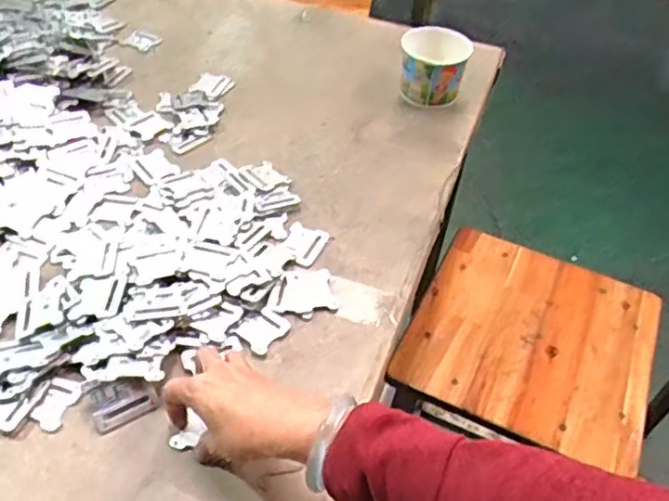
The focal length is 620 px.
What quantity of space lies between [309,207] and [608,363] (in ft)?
1.387

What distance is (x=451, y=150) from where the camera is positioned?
782mm

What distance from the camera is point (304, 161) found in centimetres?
75.2

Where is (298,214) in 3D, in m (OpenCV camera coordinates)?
(-0.040, -0.040, 0.687)

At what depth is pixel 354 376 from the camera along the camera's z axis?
0.550 m

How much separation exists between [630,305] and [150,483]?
65.9cm

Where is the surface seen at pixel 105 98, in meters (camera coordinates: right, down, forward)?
(-0.297, -0.197, 0.805)

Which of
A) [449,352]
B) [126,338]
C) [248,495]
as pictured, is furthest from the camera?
[449,352]

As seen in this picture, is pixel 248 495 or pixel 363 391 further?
pixel 363 391

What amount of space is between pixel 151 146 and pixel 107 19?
12.53 inches

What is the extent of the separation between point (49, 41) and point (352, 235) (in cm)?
48.5

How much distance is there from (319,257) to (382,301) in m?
0.085

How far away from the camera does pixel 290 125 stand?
800mm

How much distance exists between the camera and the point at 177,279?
58.2 cm

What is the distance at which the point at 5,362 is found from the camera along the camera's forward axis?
0.520m

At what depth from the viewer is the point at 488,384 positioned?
73.3cm

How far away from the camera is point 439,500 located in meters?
0.343

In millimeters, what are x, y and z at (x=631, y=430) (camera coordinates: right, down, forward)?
(342, 208, 717)

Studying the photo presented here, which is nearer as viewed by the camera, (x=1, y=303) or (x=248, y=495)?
(x=248, y=495)

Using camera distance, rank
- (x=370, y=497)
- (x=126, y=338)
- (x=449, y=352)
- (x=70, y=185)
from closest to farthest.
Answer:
1. (x=370, y=497)
2. (x=126, y=338)
3. (x=70, y=185)
4. (x=449, y=352)

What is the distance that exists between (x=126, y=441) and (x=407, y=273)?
0.306 m

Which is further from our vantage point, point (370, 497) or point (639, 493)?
point (370, 497)

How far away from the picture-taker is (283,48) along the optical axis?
3.074 ft
